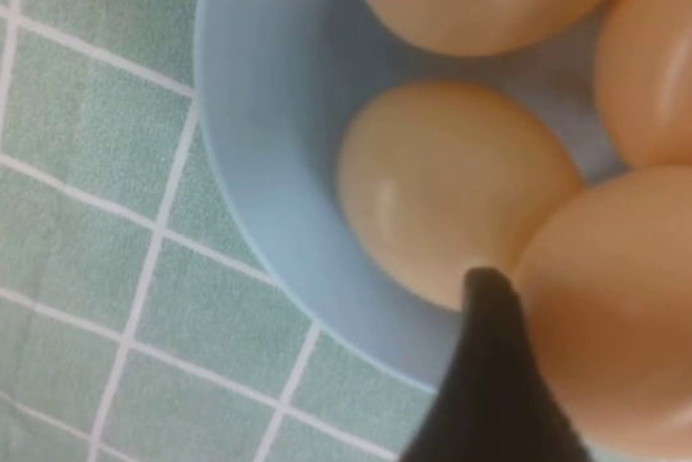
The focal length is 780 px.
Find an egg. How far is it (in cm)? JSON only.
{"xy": [452, 175], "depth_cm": 14.3}
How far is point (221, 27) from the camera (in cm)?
13.4
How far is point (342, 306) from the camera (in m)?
0.154
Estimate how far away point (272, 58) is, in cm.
15.1
